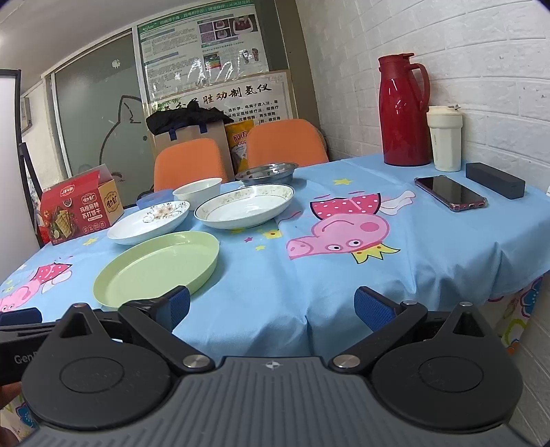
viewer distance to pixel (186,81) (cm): 134.6
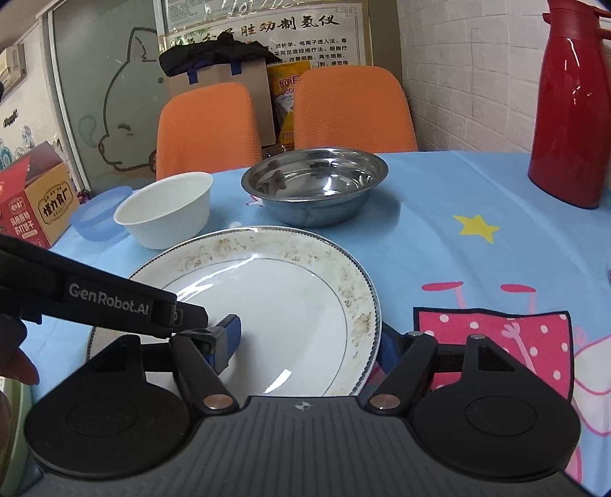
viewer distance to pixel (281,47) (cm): 100.0
